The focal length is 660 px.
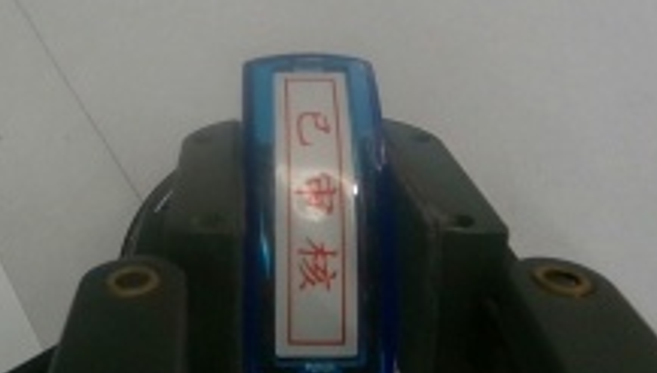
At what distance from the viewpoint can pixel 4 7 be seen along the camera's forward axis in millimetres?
180

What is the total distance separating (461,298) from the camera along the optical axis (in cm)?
7.7

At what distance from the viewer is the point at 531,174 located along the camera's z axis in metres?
0.178

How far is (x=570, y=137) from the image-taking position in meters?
0.184

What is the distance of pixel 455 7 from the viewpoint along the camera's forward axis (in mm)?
196

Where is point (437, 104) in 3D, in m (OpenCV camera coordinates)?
(0.029, -0.023, 0.184)

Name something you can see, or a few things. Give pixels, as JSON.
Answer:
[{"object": "blue stamp", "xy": [313, 216]}]

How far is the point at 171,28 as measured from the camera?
0.183m

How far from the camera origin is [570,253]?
17.1cm

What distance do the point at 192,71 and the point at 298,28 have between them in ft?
0.110

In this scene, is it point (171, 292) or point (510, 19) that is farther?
point (510, 19)

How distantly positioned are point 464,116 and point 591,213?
0.040 meters

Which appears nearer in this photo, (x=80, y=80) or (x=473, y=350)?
(x=473, y=350)

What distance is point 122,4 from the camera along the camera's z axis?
184 millimetres

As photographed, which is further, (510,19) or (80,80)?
(510,19)

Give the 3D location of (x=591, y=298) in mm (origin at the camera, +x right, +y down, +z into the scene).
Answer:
(27, 11, 73)

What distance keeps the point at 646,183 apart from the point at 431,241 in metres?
0.127
